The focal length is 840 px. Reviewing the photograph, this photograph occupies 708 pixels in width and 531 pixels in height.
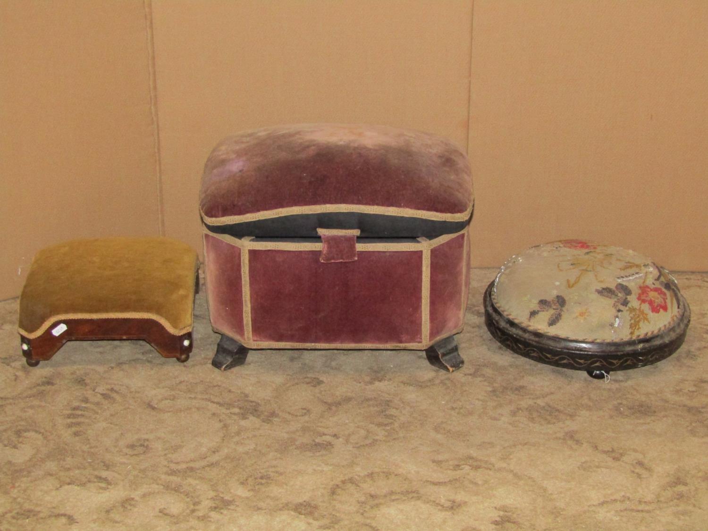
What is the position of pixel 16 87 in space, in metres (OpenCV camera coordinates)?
(-0.99, -0.52, 2.46)

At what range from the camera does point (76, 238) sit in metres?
2.67

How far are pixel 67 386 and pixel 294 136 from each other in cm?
89

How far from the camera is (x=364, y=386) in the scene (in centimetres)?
221

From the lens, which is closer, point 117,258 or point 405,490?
point 405,490

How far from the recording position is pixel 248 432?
2000 mm

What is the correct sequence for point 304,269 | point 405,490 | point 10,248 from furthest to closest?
point 10,248 → point 304,269 → point 405,490

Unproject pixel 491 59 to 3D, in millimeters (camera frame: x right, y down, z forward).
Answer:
(438, -656, 2672)

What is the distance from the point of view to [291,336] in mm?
2205

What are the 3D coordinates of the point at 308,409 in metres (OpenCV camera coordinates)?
(-0.11, 0.36, 2.10)

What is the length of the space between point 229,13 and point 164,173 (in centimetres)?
57

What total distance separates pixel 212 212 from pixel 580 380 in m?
1.06

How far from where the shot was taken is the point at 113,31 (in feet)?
8.50

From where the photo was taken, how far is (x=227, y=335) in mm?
2289

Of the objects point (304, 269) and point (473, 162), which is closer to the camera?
point (304, 269)

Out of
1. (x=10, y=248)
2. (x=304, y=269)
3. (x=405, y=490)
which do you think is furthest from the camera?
(x=10, y=248)

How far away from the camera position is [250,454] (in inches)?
75.3

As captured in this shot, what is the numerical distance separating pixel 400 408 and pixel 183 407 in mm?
541

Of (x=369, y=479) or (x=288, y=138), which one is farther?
(x=288, y=138)

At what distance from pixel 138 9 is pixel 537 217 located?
4.80 ft

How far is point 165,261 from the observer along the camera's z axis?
2.38 m

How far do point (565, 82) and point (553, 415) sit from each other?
1153mm

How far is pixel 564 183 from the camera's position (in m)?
2.81
